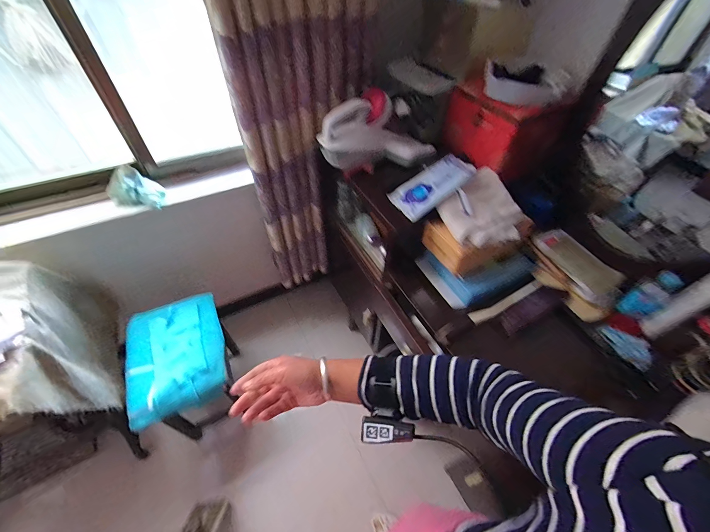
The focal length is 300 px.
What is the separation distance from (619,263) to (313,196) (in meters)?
0.972

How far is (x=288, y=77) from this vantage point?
0.856 meters

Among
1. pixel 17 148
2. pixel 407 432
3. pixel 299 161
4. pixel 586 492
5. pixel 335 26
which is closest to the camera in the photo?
pixel 586 492

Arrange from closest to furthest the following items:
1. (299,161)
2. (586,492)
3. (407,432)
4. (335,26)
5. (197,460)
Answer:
(586,492) < (407,432) < (335,26) < (299,161) < (197,460)

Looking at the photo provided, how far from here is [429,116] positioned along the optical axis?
2.885ft

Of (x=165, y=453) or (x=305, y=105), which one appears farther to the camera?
(x=165, y=453)

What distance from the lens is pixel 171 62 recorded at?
1.391 m

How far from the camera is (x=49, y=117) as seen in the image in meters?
1.389

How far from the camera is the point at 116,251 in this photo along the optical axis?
1215mm

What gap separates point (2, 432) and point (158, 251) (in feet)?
2.930

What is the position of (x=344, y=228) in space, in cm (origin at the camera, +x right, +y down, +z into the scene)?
(-4.0, -14.2, 114.7)

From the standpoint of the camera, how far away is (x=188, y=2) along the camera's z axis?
4.150 ft

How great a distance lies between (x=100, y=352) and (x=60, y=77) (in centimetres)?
120.8

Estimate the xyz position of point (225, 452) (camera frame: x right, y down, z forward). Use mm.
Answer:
(-535, 770, 1255)

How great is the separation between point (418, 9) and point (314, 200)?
0.685m

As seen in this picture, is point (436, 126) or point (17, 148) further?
point (17, 148)

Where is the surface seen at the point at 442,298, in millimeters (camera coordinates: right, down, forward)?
(238, 87, 825)

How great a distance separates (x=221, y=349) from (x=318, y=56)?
99.0 centimetres

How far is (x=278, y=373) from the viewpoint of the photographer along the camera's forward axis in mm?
429

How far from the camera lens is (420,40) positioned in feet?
3.203

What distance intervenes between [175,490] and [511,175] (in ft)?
5.576

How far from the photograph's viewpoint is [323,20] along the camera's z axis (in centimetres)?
81.5

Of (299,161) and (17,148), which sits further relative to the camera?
(17,148)
